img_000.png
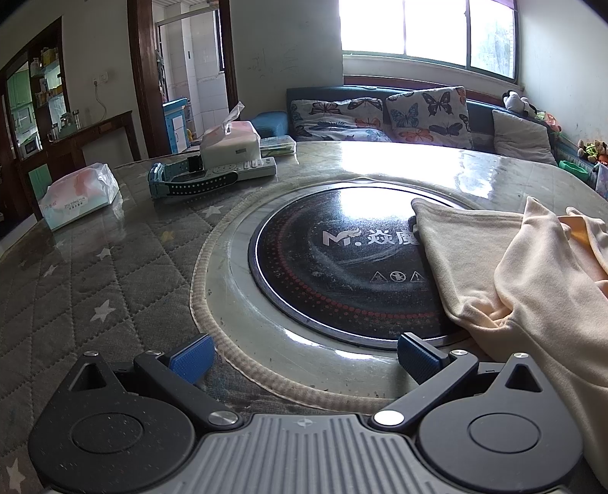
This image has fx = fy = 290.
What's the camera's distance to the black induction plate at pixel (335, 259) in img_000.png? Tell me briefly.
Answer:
Approximately 9 in.
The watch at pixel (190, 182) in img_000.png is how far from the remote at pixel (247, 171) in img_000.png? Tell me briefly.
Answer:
It comes to 3 in.
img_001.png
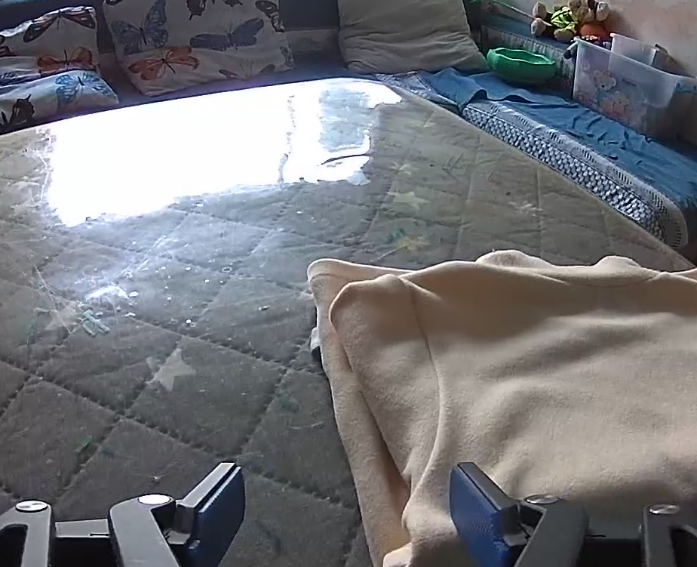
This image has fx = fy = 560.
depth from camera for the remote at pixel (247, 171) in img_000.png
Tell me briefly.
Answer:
About 14 in from the camera.
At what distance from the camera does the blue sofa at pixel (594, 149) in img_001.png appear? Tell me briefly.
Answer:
Depth: 59 in.
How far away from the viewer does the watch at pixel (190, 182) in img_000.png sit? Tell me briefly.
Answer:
Roughly 13 in from the viewpoint.
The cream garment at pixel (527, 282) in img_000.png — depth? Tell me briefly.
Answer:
It's roughly 6 in from the lens.
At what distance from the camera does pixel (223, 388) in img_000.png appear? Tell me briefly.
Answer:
It's about 5 in away.
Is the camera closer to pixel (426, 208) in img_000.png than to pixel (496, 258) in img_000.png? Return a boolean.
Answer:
False
